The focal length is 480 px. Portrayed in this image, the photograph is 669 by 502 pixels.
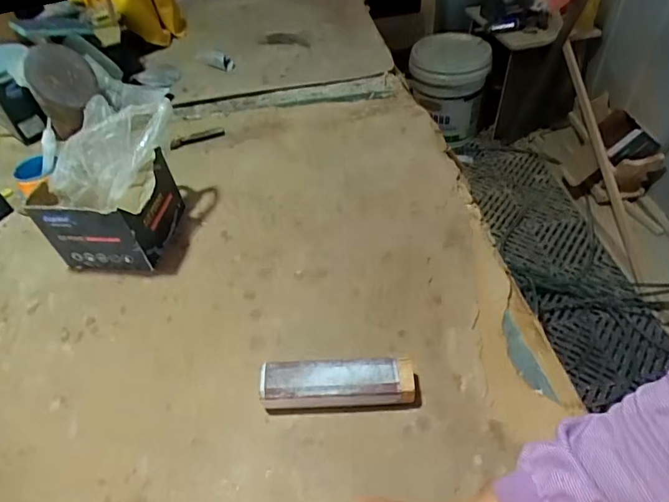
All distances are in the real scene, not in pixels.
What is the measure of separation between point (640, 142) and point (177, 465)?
1.733m

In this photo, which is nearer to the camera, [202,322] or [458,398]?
[458,398]

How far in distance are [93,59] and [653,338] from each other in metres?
1.540

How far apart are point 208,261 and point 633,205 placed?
1631 millimetres

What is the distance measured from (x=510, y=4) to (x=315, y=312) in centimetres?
189.3

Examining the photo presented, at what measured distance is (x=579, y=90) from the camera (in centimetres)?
188.5

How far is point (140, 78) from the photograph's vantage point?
3.055ft

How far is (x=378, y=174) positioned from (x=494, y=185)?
1.225m

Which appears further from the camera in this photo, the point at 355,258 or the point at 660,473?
the point at 355,258

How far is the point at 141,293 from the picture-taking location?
615mm

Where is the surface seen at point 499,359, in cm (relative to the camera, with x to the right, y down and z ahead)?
(17.9, 11.8, 51.7)

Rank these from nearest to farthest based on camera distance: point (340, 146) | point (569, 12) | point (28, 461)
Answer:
point (28, 461) → point (340, 146) → point (569, 12)

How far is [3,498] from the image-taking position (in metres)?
0.462

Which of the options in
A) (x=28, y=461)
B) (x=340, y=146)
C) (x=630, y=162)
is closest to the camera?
(x=28, y=461)

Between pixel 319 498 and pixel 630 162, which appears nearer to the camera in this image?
pixel 319 498

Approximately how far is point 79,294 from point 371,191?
429 mm

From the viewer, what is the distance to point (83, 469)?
470 mm

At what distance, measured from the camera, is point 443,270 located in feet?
1.998

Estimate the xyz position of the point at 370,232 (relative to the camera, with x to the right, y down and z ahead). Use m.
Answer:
(0.050, -0.025, 0.657)

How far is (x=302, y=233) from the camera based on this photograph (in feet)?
2.172

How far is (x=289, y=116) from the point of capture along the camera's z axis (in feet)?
2.784

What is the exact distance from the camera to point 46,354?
56.3 centimetres

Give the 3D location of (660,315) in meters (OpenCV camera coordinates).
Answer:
(0.951, 0.188, 1.385)
